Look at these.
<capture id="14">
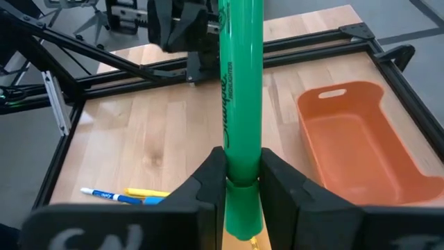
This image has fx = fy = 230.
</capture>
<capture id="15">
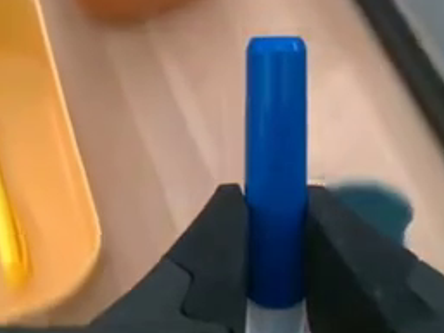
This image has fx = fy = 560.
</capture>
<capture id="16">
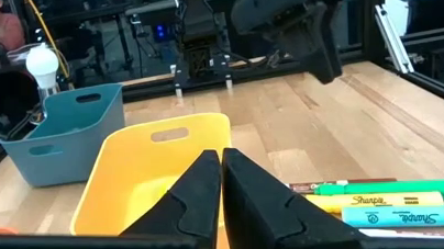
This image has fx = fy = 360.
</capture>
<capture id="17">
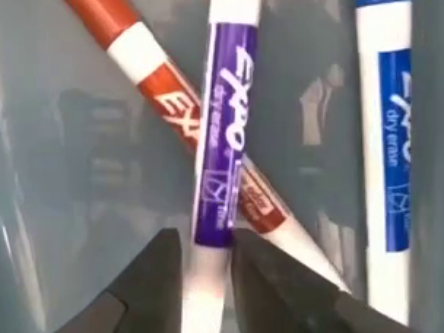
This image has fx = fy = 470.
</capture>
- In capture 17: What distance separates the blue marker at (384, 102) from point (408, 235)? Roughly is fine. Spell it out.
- Three centimetres.
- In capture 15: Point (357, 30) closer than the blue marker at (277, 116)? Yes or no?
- No.
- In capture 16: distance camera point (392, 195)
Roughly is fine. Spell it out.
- Thirty-five centimetres.
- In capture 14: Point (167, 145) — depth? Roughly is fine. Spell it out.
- Forty-six centimetres.
